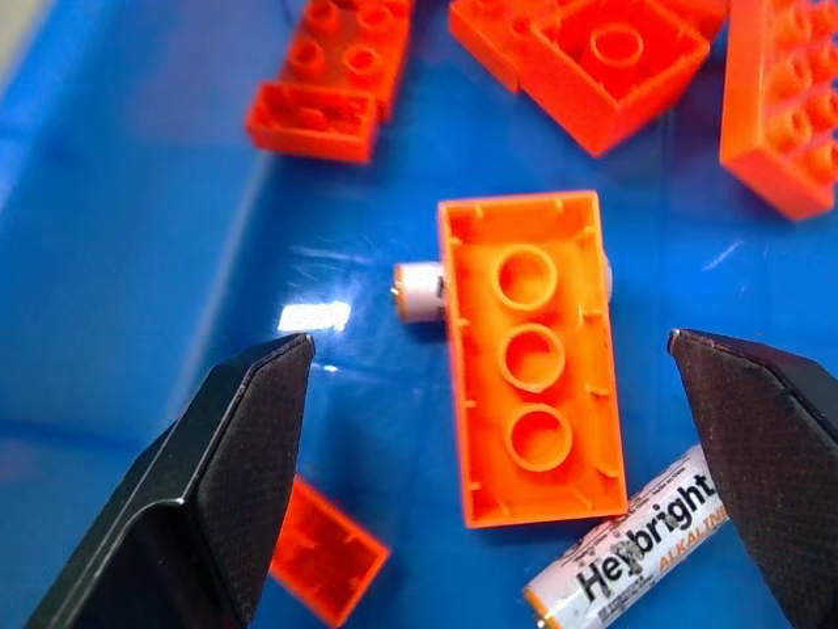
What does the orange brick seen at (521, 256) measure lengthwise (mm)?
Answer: 63 mm
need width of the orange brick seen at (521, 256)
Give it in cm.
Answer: 3.1 cm
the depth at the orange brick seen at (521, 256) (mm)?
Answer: 107 mm
